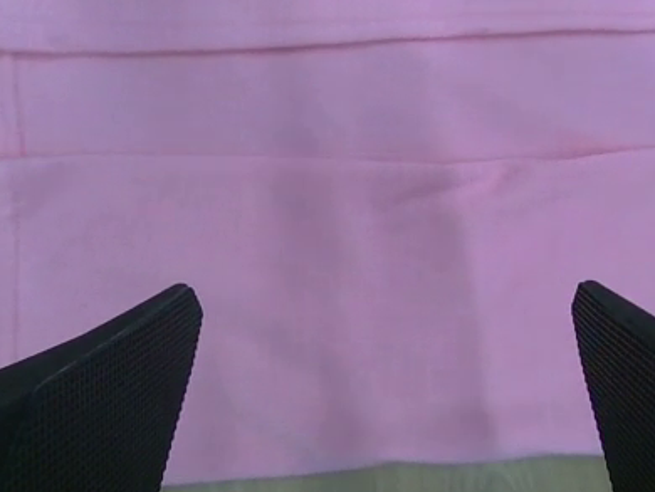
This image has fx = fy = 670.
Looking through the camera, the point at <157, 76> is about 24.2 cm away.
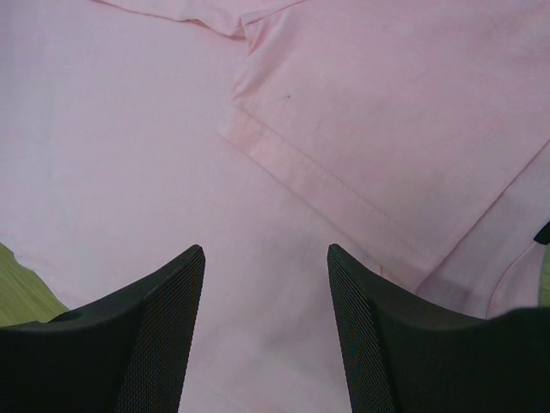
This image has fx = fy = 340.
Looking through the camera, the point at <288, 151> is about 22.2 cm away.
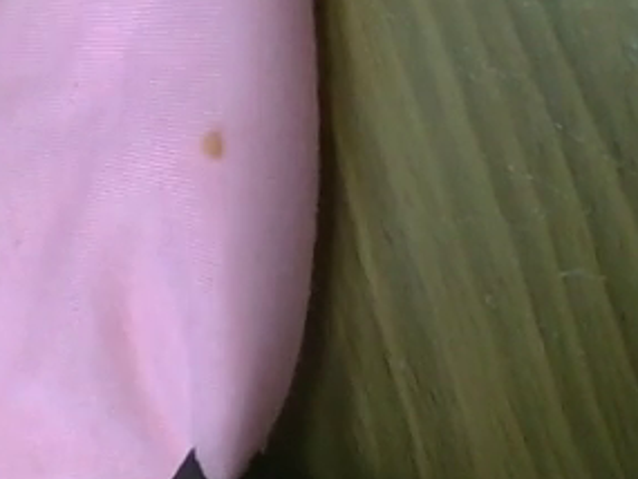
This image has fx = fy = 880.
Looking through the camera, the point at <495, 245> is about 11.8 cm away.
